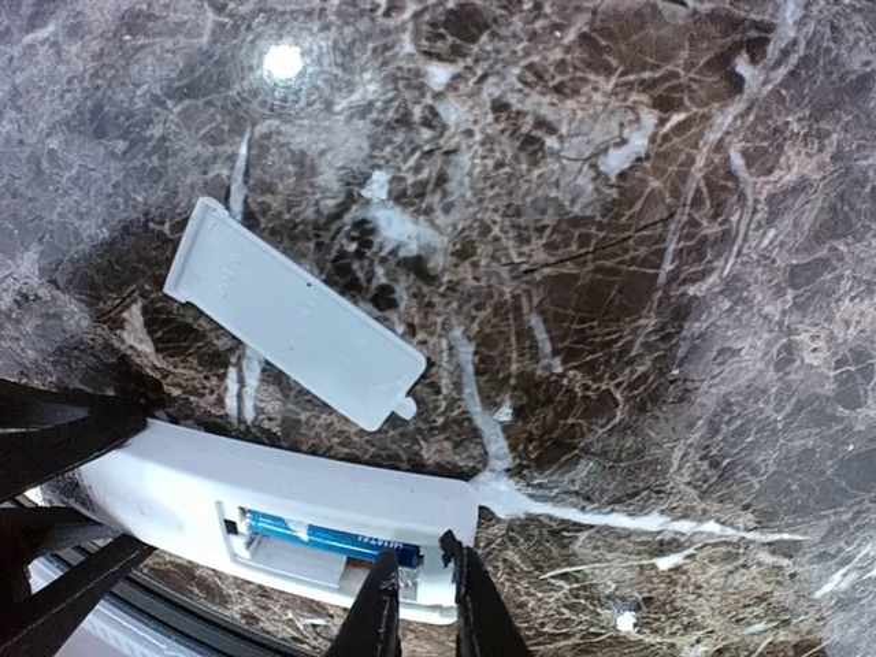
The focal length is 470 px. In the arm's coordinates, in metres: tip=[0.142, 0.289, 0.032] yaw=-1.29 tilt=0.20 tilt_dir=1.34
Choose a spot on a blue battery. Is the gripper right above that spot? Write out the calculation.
Blue battery: pixel (366, 548)
Going straight down, the gripper lands at: (441, 505)
Gap right in the image ≈ -0.014 m
Gap up in the image ≈ 0.001 m
Image right, in the arm's axes = (cos(yaw), sin(yaw)) = (cos(-1.29), sin(-1.29)) = (0.277, -0.961)
Image up, in the arm's axes = (-sin(yaw), cos(yaw)) = (0.961, 0.277)
Move = gap right × image right + gap up × image up = -0.014 × (0.277, -0.961) + 0.001 × (0.961, 0.277) = (-0.003, 0.014) m
Goal = tip + move = (0.142, 0.289) + (-0.003, 0.014) = (0.139, 0.303) m
Distance to move = √((-0.003)² + 0.014²) = 0.014 m
Lined up (within 0.02 m)? 0.014 < 0.02, so yes
